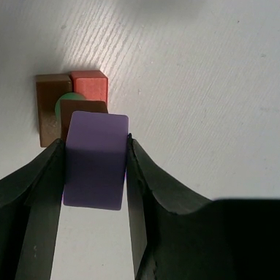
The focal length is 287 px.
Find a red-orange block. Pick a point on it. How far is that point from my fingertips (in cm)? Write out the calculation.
Where the fingertips would meet: pixel (96, 143), depth ≈ 14.9 cm
Red-orange block: pixel (91, 87), depth ≈ 24.7 cm
Forward = object depth − fingertip depth = 24.7 − 14.9 = 9.8 cm
Right of the fingertips ≈ -0.9 cm
Down from the fingertips ≈ -3.7 cm
Distance = √(forward² + right² + down²) = √(9.8² + (-0.9)² + (-3.7)²) = 10.5 cm
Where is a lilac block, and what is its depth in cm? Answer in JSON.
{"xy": [96, 169], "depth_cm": 13.8}
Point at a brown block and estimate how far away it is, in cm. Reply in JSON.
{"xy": [49, 119], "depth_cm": 24.8}
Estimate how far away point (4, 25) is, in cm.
24.1
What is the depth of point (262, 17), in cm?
29.5
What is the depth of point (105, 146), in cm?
13.7
